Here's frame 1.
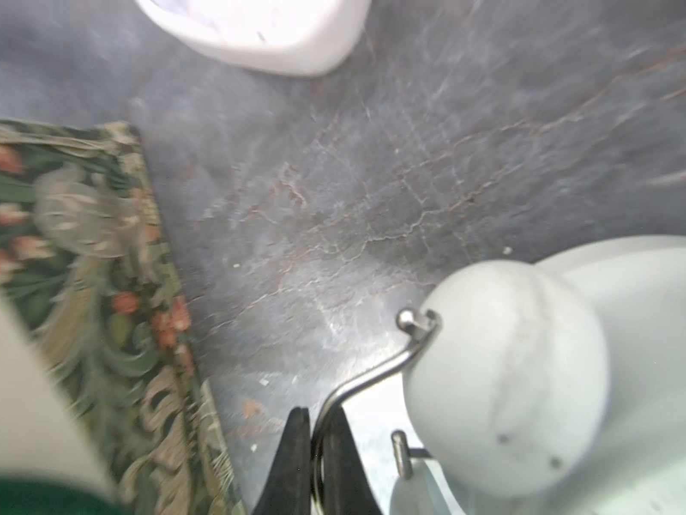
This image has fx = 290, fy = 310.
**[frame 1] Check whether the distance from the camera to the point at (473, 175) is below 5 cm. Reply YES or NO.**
NO

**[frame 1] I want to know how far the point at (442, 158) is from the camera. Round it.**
approx. 12 cm

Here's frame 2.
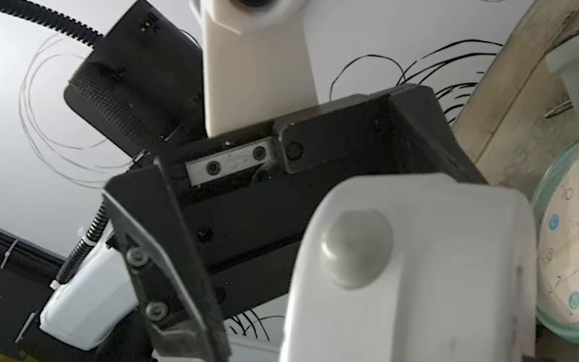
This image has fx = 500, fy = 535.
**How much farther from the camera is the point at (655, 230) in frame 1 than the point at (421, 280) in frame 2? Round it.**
2 cm

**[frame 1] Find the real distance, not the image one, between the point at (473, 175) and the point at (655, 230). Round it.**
approx. 6 cm

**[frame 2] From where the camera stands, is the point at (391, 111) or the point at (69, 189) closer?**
the point at (391, 111)

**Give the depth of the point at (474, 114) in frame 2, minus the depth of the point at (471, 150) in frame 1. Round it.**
26 cm

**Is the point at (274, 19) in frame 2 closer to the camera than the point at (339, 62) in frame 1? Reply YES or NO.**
NO

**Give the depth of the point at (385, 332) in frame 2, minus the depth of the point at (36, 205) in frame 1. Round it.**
-4 cm

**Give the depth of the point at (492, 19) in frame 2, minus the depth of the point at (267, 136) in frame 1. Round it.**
53 cm

